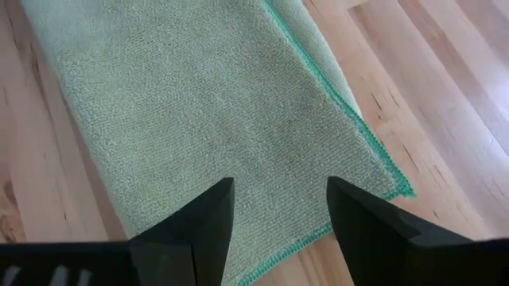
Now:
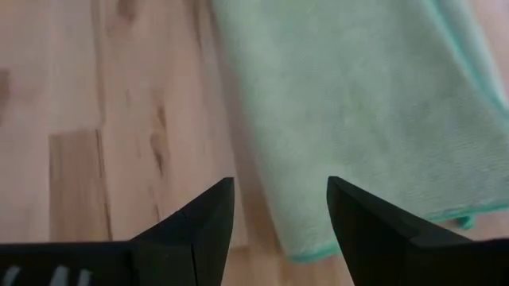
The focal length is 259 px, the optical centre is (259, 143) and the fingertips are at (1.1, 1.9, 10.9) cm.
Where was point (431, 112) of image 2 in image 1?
[294, 127]
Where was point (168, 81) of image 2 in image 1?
[13, 152]
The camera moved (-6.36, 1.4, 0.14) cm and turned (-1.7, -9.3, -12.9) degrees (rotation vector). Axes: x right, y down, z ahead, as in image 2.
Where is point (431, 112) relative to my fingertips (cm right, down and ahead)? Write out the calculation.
Match in image 1: (294, 127)
Lens distortion: small
Without the rotation = (294, 127) rotated by (1.7, 9.3, 12.9) degrees = (342, 132)
Disparity in x = 342 - 431 = -89 px
Pixels from centre = 342 - 259 = 83 px
Depth = (focal length × move right - pixels from centre × move ahead) / disparity = (259 × (-6.36) - 83 × 0.14) / (-89) = (-1647.24 - 11.62) / (-89) = -1658.86 / (-89) = 18.6 cm
Right of the camera ≈ 12.5 cm
Down from the camera ≈ -2.3 cm
From the fingertips = (right, down, depth) - fingertips = (12.5, -2.3, 18.6) - (1.1, 1.9, 10.9) = (11.4, -4.2, 7.7) cm
Between the fingers? no
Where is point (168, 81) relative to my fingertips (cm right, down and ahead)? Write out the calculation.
Match in image 1: (13, 152)
Lens distortion: small
Without the rotation = (13, 152) rotated by (1.7, 9.3, 12.9) degrees = (86, 100)
Disparity in x = 86 - 168 = -82 px
Pixels from centre = 86 - 259 = -173 px
Depth = (focal length × move right - pixels from centre × move ahead) / disparity = (259 × (-6.36) - (-173) × 0.14) / (-82) = (-1647.24 - (-24.22)) / (-82) = -1623.02 / (-82) = 19.8 cm
Right of the camera = (x - centre x) × depth / focal length = (168 - 259) × 19.8 / 259 = -7.0 cm
Down from the camera = (y - centre y) × depth / focal length = (81 - 143) × 19.8 / 259 = -4.7 cm
From the fingertips = (right, down, depth) - fingertips = (-7.0, -4.7, 19.8) - (1.1, 1.9, 10.9) = (-8.1, -6.6, 8.9) cm
Between the fingers? no
